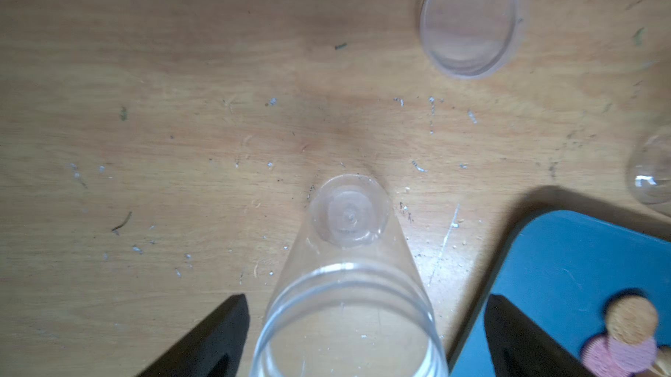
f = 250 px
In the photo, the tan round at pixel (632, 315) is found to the right of the gripper.
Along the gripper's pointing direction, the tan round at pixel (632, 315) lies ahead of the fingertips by 7.9 cm.
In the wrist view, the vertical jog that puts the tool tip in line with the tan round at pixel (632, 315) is 12.2 cm down.
